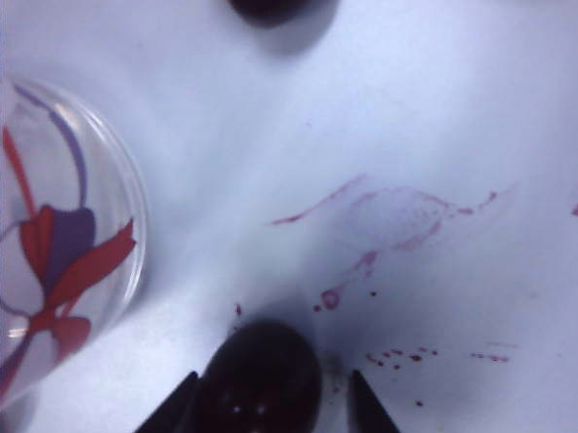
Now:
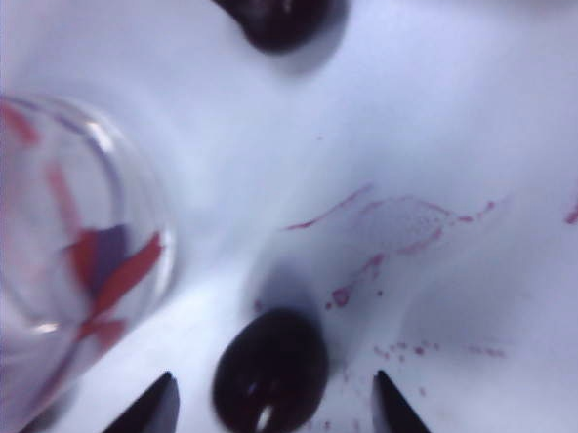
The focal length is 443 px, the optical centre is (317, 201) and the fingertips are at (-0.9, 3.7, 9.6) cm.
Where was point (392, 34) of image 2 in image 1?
[389, 14]
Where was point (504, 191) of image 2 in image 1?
[507, 182]
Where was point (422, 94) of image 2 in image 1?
[419, 77]
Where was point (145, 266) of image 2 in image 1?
[113, 261]
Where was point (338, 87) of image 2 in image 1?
[329, 68]
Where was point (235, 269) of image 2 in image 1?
[214, 270]
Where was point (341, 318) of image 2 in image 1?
[331, 323]
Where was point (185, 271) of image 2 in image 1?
[158, 273]
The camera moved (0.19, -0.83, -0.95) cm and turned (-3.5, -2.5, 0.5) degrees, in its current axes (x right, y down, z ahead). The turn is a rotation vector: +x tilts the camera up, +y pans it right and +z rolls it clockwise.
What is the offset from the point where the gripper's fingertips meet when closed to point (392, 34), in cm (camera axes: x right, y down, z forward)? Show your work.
Same point in image 1: (389, 14)
Lens distortion: small
With the camera's turn undone = (389, 14) rotated by (3.5, 2.5, -0.5) degrees = (410, -21)
Shift in y = -21 - 34 = -55 px
Pixels from centre = -21 - 201 = -222 px
Depth = (focal length * move down - pixels from centre * move ahead) / shift = (443 * (-0.83) - (-222) * (-0.95)) / (-55) = (-367.69 - 210.9) / (-55) = -578.59 / (-55) = 10.5 cm
Right of the camera = (x - centre x) * depth / focal length = (392 - 317) * 10.5 / 443 = 1.8 cm
Down from the camera = (y - centre y) * depth / focal length = (34 - 201) * 10.5 / 443 = -4.0 cm
From the fingertips = (right, down, depth) - fingertips = (1.8, -4.0, 10.5) - (-0.9, 3.7, 9.6) = (2.7, -7.7, 0.9) cm
If I closed now, would that point be between the fingertips? no
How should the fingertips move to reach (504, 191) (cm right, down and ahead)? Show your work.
Same point in image 1: (507, 182)
Lens distortion: small
With the camera's turn undone = (507, 182) rotated by (3.5, 2.5, -0.5) degrees = (531, 152)
Shift in y = 152 - 191 = -39 px
Pixels from centre = 152 - 201 = -49 px
Depth = (focal length * move down - pixels from centre * move ahead) / shift = (443 * (-0.83) - (-49) * (-0.95)) / (-39) = (-367.69 - 46.55) / (-39) = -414.24 / (-39) = 10.6 cm
Right of the camera = (x - centre x) * depth / focal length = (504 - 317) * 10.6 / 443 = 4.5 cm
Down from the camera = (y - centre y) * depth / focal length = (191 - 201) * 10.6 / 443 = -0.2 cm
From the fingertips = (right, down, depth) - fingertips = (4.5, -0.2, 10.6) - (-0.9, 3.7, 9.6) = (5.4, -3.9, 1.0) cm
If I closed now, would that point be between the fingertips? no
